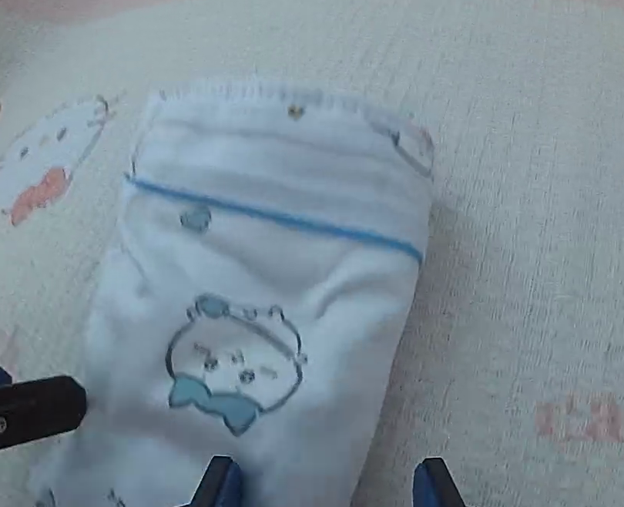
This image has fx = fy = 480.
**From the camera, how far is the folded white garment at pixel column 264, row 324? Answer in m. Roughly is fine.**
Depth: 0.14 metres.

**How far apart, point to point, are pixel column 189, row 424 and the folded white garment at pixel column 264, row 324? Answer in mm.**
I'd say 37 millimetres.

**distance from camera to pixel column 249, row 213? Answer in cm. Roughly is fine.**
15 centimetres.

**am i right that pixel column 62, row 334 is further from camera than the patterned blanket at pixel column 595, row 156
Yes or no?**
yes

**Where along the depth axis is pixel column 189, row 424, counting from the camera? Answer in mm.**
That's 130 millimetres.

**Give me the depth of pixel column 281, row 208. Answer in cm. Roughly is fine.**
Maybe 15 centimetres.

